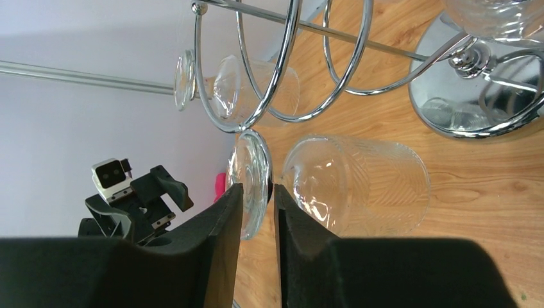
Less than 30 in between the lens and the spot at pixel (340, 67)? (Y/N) Y
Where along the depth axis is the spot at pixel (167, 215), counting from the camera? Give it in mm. Approximately 474 mm
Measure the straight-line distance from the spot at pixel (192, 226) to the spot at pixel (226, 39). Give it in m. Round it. Approximately 0.67 m
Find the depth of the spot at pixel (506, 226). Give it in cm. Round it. Approximately 23 cm
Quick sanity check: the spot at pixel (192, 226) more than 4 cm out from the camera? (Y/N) Y
